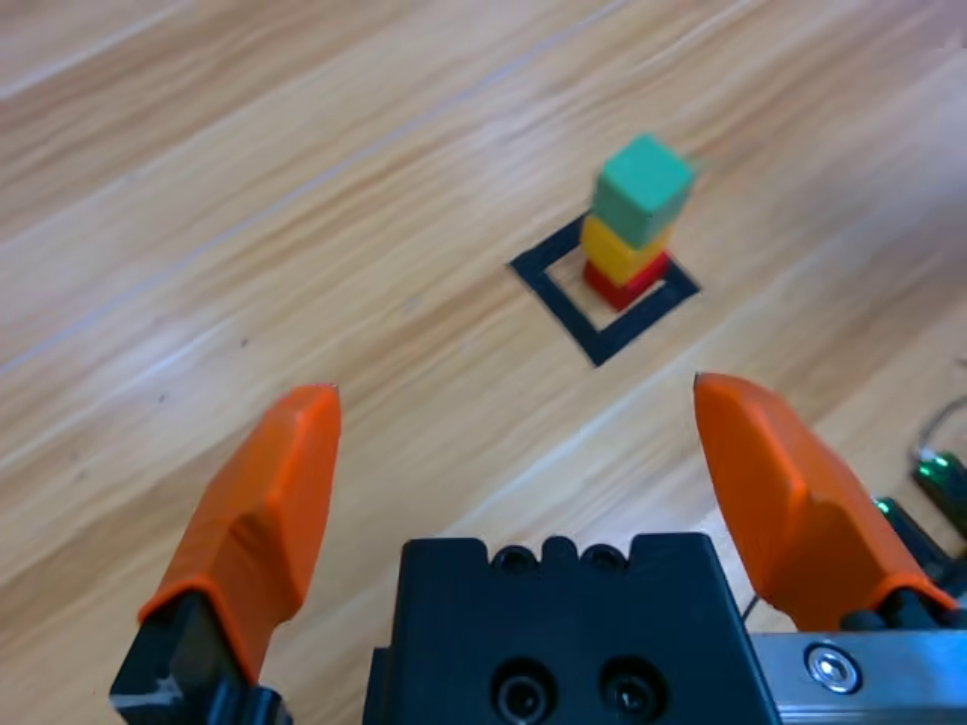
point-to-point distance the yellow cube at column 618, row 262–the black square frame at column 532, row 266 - 88 mm.
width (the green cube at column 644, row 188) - 53 mm.
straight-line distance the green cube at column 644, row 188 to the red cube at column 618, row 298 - 99 mm.
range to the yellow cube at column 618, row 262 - 370 mm.
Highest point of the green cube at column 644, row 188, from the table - 120 mm.
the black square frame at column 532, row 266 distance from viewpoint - 443 mm.
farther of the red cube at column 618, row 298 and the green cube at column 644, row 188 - The red cube.
